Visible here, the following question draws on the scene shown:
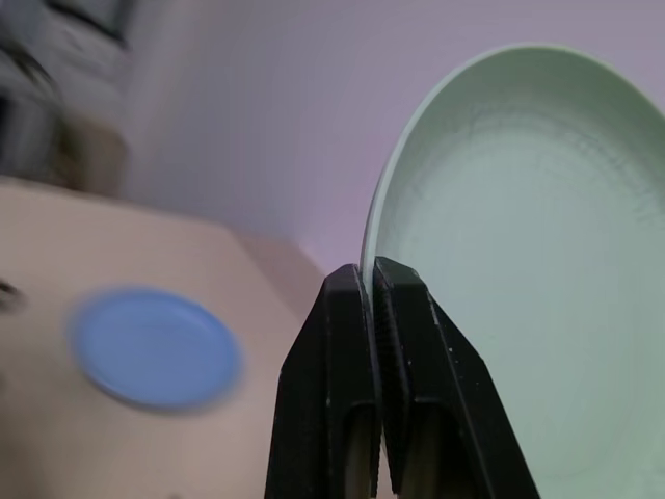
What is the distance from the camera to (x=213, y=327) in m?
0.565

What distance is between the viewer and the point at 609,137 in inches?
6.13

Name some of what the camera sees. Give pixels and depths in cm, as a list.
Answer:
- green plate (521, 260): 13.7 cm

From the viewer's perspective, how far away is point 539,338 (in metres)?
0.136

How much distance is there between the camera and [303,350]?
68 mm

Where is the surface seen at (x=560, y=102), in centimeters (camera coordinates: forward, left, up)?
(14.4, -8.2, 5.2)

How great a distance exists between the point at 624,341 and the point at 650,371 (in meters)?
0.016

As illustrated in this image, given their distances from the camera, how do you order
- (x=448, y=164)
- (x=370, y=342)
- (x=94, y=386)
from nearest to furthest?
(x=370, y=342)
(x=448, y=164)
(x=94, y=386)

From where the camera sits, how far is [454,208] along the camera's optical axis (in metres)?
0.128

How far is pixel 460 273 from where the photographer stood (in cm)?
12.6

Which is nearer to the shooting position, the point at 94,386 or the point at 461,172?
the point at 461,172

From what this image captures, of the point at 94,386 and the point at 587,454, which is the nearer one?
the point at 587,454

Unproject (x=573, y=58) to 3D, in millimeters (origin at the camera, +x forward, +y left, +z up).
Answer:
(132, -80, 62)

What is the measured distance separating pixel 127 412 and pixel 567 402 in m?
0.402

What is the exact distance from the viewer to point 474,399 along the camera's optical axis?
6.2 cm

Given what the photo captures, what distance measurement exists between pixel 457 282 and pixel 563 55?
8.0 centimetres

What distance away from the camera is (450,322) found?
2.82 inches

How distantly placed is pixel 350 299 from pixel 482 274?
71mm
